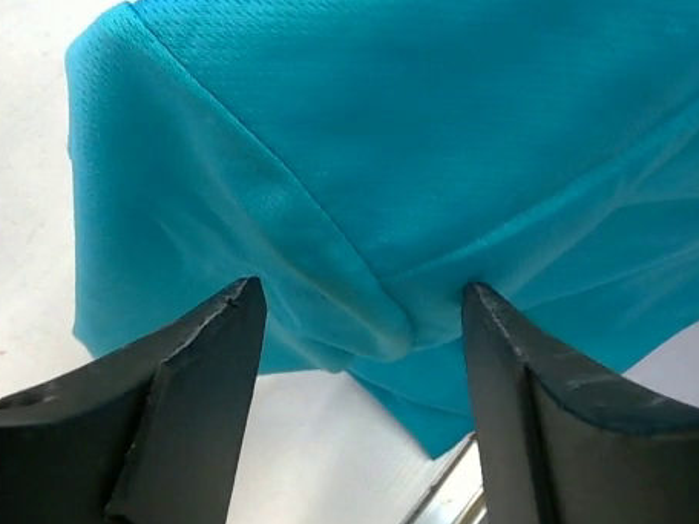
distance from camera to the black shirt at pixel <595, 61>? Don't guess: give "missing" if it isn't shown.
missing
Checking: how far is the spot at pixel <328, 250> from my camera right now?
13.4 cm
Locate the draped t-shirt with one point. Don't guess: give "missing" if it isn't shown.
<548, 83>
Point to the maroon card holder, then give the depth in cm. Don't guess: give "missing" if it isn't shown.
missing
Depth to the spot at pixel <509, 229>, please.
13.7 cm
